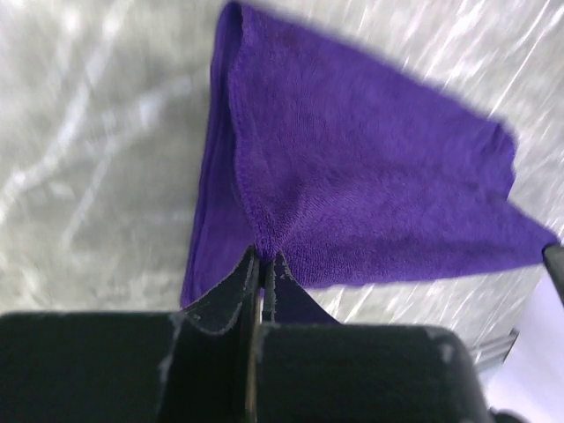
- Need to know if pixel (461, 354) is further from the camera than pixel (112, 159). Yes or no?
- No.
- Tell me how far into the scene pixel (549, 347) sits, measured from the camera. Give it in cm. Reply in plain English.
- The camera is separated from pixel (549, 347) by 63.6 cm.
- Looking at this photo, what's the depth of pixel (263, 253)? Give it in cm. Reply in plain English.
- The camera sees pixel (263, 253) at a depth of 13.5 cm.
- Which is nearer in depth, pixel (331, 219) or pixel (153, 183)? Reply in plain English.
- Depth-wise, of pixel (331, 219) and pixel (153, 183), the nearer is pixel (153, 183).
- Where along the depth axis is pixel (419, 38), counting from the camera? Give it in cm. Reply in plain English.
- The distance between the lens and pixel (419, 38) is 24.1 cm.
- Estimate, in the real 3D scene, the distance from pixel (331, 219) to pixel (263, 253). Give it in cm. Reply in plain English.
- Straight-line distance, pixel (331, 219) to pixel (263, 253): 10.7 cm.
